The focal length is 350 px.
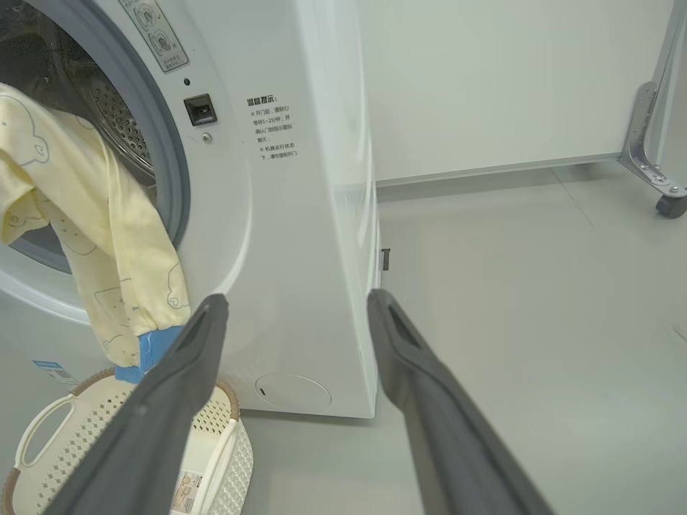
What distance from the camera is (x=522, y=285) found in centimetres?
74.7

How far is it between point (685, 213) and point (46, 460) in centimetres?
128.8

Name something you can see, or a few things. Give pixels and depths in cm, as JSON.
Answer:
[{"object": "white panel", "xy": [484, 86], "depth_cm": 85.2}, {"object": "caster", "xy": [672, 206], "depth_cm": 81.6}]

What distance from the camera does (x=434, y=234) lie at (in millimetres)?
930

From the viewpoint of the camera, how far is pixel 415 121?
910 millimetres

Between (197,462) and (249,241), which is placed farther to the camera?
(197,462)

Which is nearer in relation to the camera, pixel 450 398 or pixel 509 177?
pixel 450 398

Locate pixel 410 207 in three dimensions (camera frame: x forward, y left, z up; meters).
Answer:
(1.063, -0.188, 0.144)

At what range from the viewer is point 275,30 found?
23.2 cm

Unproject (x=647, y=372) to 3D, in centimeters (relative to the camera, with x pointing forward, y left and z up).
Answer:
(55.9, -45.4, -17.3)

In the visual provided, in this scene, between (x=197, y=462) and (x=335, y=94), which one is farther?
(x=197, y=462)

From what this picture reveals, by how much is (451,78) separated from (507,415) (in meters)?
0.701

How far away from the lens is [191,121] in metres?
0.286

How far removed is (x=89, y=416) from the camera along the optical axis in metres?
0.491

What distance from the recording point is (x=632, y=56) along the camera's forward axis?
0.794 m

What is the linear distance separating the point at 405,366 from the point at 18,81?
703 mm

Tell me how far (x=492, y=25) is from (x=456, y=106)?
16.4cm

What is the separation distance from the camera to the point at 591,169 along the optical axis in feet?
3.485
